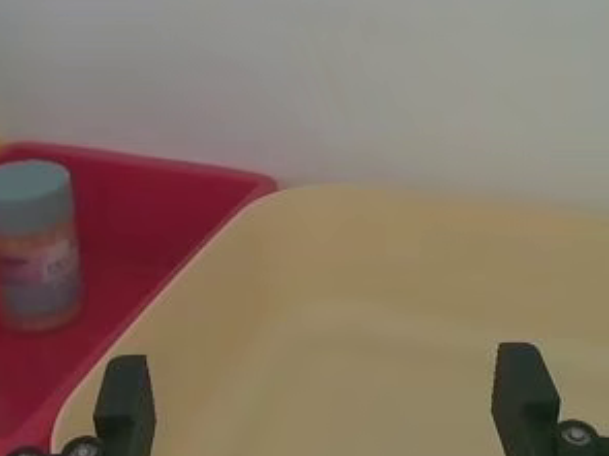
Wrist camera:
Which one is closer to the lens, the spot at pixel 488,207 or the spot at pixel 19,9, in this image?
The spot at pixel 488,207

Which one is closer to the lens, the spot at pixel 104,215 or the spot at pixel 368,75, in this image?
The spot at pixel 368,75

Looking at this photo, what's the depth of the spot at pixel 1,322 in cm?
Approx. 42.8 cm

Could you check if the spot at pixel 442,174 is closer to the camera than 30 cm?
No

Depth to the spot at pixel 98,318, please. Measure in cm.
Approx. 43.7 cm

